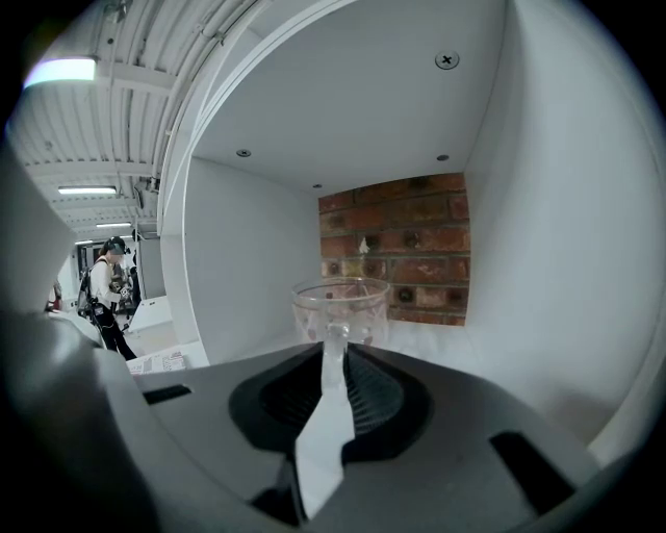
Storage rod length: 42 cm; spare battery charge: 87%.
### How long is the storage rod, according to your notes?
42 cm

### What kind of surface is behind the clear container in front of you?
A brick surface

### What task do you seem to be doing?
Handling a clear cup in a cubby

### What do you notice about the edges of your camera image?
Dark corners and fisheye distortion

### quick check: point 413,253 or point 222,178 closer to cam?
Point 222,178.

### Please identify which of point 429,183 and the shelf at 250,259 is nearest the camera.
The shelf at 250,259.

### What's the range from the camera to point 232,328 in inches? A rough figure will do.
6 inches.

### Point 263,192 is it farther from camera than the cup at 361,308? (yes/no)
Yes.

